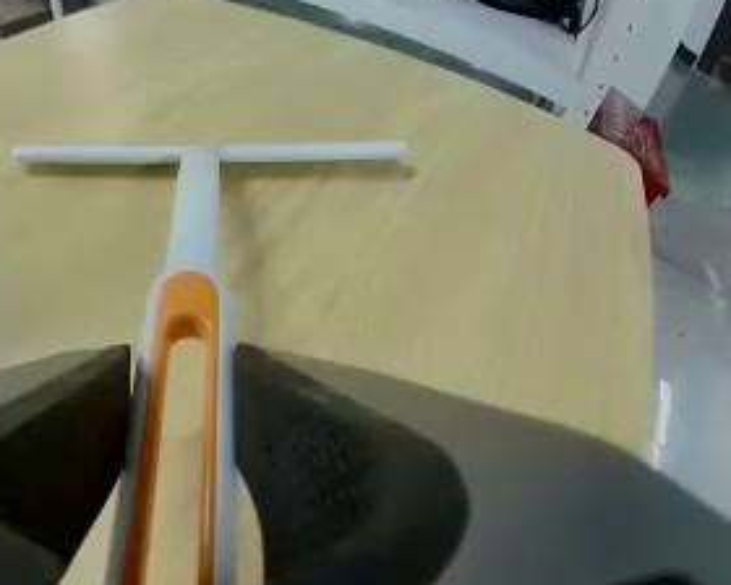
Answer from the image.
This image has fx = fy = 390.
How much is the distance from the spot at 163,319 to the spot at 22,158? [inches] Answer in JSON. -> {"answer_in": 6.9}
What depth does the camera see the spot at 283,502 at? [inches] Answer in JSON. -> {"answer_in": 3.7}
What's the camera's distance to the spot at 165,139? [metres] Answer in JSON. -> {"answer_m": 0.219}
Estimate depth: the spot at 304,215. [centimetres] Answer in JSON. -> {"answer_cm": 21.4}
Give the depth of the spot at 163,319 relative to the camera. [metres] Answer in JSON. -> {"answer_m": 0.107}
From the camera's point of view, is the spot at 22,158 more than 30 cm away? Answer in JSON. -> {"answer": false}
